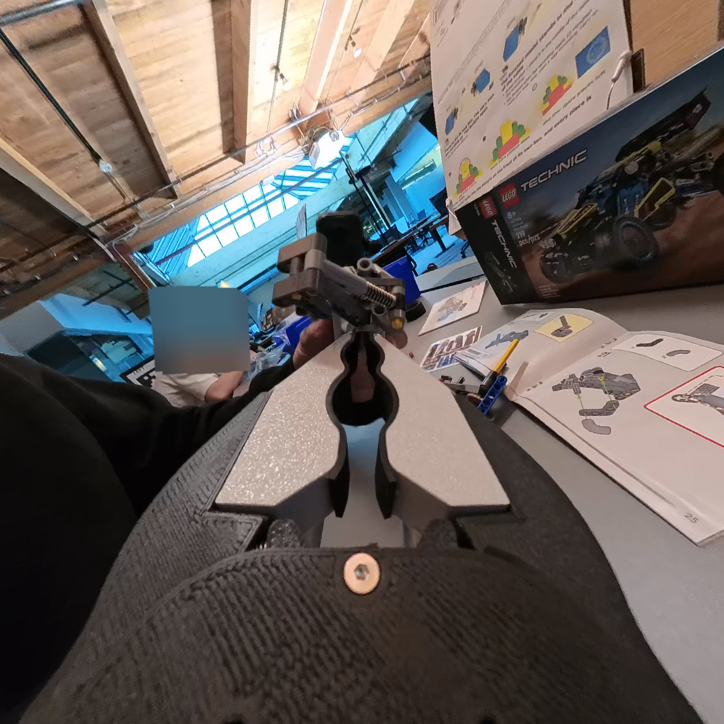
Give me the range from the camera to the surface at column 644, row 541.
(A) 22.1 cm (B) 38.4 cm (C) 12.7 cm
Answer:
(C) 12.7 cm
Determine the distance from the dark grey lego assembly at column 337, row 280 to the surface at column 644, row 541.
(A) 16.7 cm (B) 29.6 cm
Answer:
(A) 16.7 cm
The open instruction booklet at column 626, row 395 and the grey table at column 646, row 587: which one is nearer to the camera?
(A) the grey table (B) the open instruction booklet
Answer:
(A) the grey table
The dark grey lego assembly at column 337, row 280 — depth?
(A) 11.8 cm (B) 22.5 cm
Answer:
(A) 11.8 cm
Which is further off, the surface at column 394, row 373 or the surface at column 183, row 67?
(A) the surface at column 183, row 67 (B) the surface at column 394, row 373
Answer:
(A) the surface at column 183, row 67
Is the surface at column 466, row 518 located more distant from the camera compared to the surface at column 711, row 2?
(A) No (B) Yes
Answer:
(A) No
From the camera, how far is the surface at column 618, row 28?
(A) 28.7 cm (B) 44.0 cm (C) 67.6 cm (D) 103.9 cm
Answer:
(A) 28.7 cm
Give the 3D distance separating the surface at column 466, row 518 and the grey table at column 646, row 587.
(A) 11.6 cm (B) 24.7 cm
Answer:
(A) 11.6 cm
